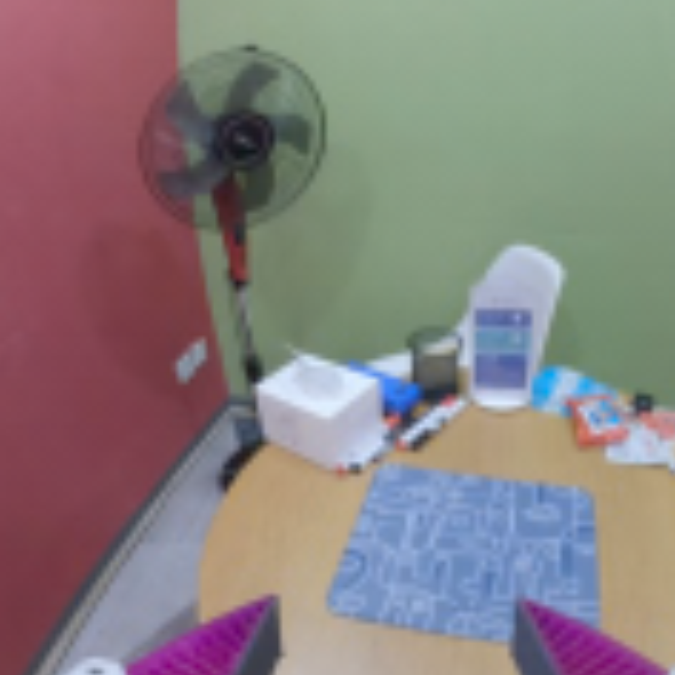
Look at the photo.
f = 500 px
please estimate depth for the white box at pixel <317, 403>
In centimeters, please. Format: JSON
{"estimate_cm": 67.3}
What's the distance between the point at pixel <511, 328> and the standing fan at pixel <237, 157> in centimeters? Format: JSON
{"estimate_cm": 70.1}
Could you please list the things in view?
Fan, table, tissue box, patterned mat, markers, dark mesh cup, white container, colourful packets, wall socket, gripper fingers.
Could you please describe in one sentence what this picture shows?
A gripper with magenta fingers reaches towards a wooden table holding a patterned mat and assorted small items, with a standing fan nearby against red and green walls.
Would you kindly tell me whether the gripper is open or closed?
It is open.
